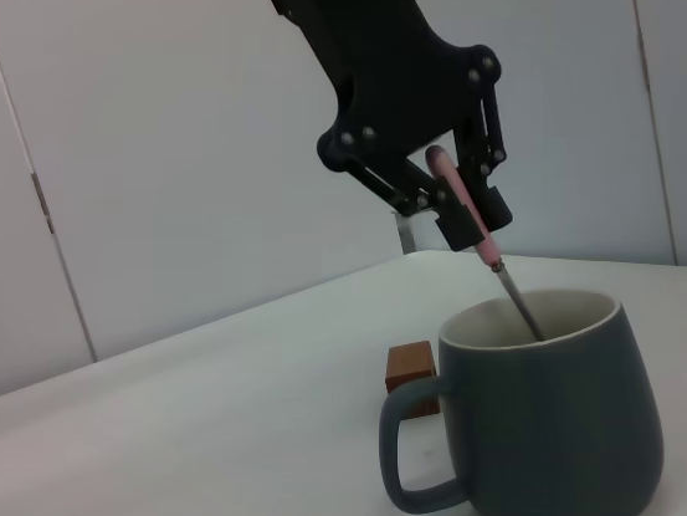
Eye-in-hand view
* **camera-to-surface at (255, 69) distance (m):** 0.892
* **the surface at (447, 255) range from camera (m):** 0.946
* **distant one of the surface at (406, 260), the surface at (678, 133):** surface at (406, 260)
